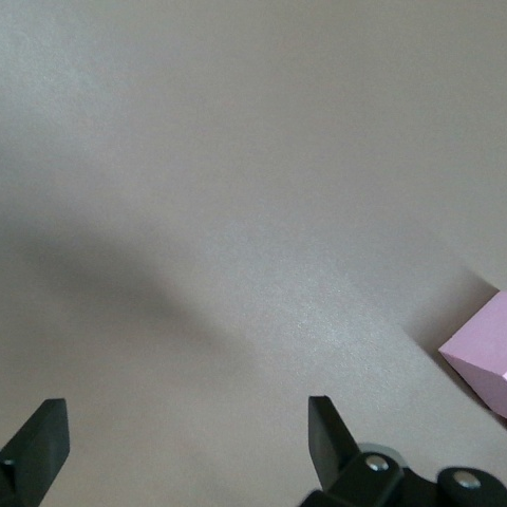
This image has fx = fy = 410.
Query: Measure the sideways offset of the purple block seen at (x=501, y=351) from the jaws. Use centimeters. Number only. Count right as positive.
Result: +17.4
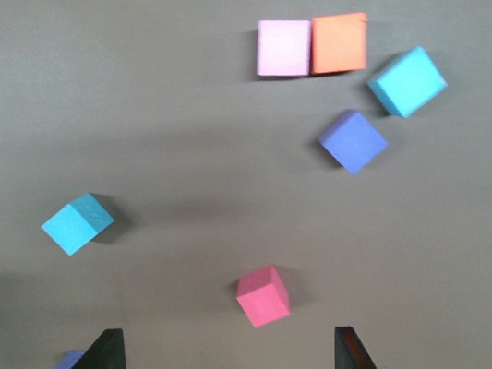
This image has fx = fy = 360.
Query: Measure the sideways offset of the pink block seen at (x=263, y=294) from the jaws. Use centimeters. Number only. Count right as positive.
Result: +2.8
